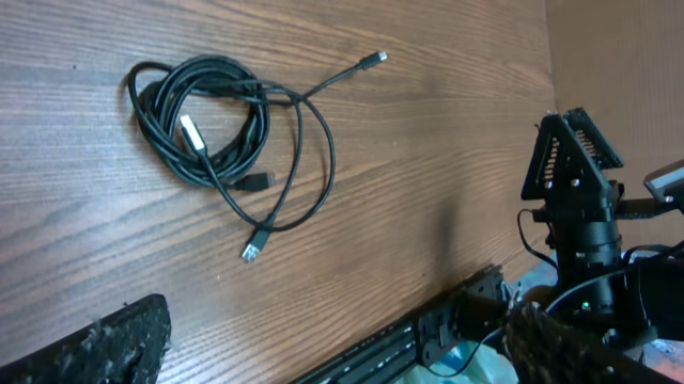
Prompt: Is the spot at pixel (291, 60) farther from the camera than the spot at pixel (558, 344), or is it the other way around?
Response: spot at pixel (291, 60)

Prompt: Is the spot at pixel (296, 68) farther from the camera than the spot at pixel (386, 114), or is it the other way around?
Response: spot at pixel (386, 114)

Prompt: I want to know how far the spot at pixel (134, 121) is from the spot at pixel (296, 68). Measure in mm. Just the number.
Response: 166

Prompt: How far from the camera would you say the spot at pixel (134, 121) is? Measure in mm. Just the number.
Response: 264

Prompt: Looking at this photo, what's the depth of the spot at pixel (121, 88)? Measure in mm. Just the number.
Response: 259

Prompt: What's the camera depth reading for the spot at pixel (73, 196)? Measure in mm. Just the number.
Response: 238

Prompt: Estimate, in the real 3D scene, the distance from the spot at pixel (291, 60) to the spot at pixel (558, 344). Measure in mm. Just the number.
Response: 345

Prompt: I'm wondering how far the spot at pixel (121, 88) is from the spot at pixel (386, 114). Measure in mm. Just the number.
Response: 293

